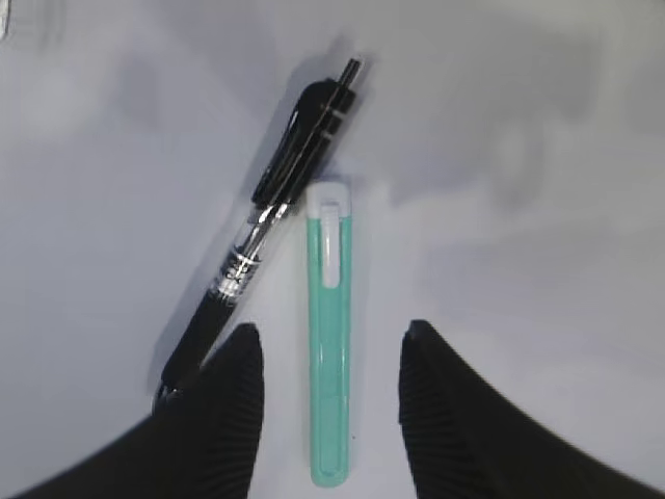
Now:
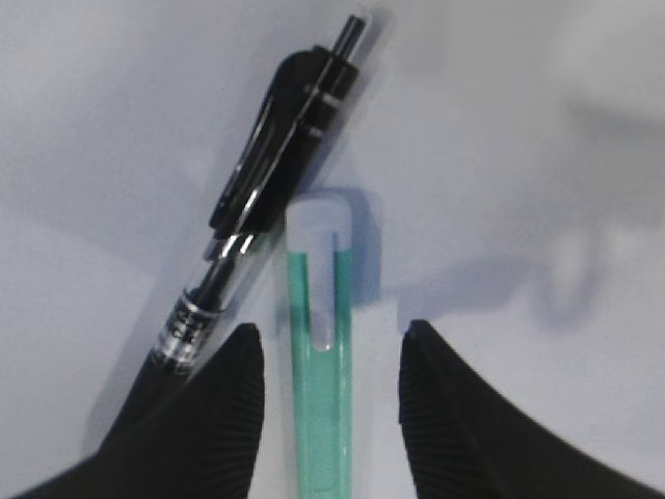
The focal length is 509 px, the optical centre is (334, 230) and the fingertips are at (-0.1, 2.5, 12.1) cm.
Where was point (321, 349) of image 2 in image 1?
[330, 287]
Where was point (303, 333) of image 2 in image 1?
[318, 274]
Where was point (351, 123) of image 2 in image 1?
[351, 129]
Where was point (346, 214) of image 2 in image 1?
[348, 192]
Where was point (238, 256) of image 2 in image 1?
[273, 220]
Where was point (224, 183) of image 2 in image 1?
[264, 167]
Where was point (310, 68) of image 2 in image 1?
[323, 93]
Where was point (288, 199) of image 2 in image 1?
[308, 180]
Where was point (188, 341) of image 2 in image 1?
[236, 281]
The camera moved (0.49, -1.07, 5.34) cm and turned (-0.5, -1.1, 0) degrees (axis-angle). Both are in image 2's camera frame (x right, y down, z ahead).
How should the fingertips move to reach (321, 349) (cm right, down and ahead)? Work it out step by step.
Match in image 1: (330, 287)
Lens distortion: small
Without the rotation = (330, 287) rotated by (0.5, 1.1, 0) degrees = (340, 283)
Parallax in y = 283 - 349 = -66 px
Pixels from centre = 283 - 230 = 53 px
Depth = (focal length * move down - pixels from centre * move ahead) / parallax = (509 * (-1.07) - 53 * 5.34) / (-66) = (-544.63 - 283.02) / (-66) = -827.65 / (-66) = 12.5 cm
Right of the camera = (x - centre x) * depth / focal length = (321 - 334) * 12.5 / 509 = -0.3 cm
Down from the camera = (y - centre y) * depth / focal length = (349 - 230) * 12.5 / 509 = 2.9 cm
From the fingertips = (right, down, depth) - fingertips = (-0.3, 2.9, 12.5) - (-0.1, 2.5, 12.1) = (-0.2, 0.4, 0.4) cm
If I closed now, would that point be between the fingertips? yes
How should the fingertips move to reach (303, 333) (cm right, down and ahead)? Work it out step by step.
Match in image 1: (318, 274)
Lens distortion: small
Without the rotation = (318, 274) rotated by (0.5, 1.1, 0) degrees = (328, 270)
Parallax in y = 270 - 333 = -63 px
Pixels from centre = 270 - 230 = 40 px
Depth = (focal length * move down - pixels from centre * move ahead) / parallax = (509 * (-1.07) - 40 * 5.34) / (-63) = (-544.63 - 213.6) / (-63) = -758.23 / (-63) = 12.0 cm
Right of the camera = (x - centre x) * depth / focal length = (303 - 334) * 12.0 / 509 = -0.7 cm
Down from the camera = (y - centre y) * depth / focal length = (333 - 230) * 12.0 / 509 = 2.4 cm
From the fingertips = (right, down, depth) - fingertips = (-0.7, 2.4, 12.0) - (-0.1, 2.5, 12.1) = (-0.6, -0.1, -0.1) cm
If I closed now, would that point be between the fingertips? yes
